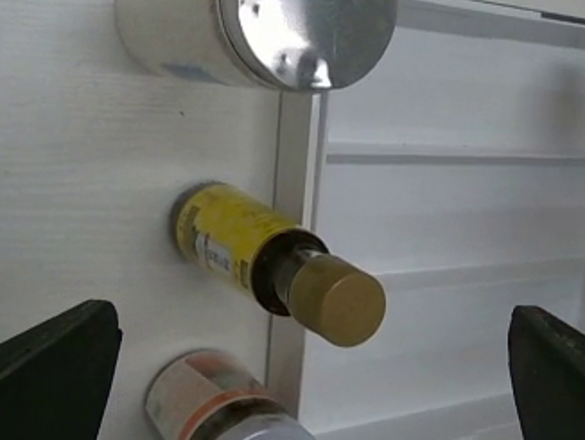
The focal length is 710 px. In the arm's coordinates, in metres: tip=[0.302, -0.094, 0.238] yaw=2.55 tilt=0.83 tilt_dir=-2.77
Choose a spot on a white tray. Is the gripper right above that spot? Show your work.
White tray: at (478, 175)
Going straight down, the gripper lands at: (80, 184)
Offset right in the picture ≈ 0.245 m
Offset up in the picture ≈ -0.013 m
Picture right, in the arm's axes = (cos(yaw), sin(yaw)) = (cos(2.55), sin(2.55)) = (-0.830, 0.558)
Picture up, in the arm's axes = (-sin(yaw), cos(yaw)) = (-0.558, -0.830)
Move = offset right × picture right + offset up × picture up = 0.245 × (-0.830, 0.558) + (-0.013) × (-0.558, -0.830) = (-0.196, 0.147) m
Goal = tip + move = (0.302, -0.094) + (-0.196, 0.147) = (0.106, 0.053) m
Length of the move = √((-0.196)² + 0.147²) = 0.245 m
Lined up (within 0.02 m)? 0.245 ≥ 0.02, so no
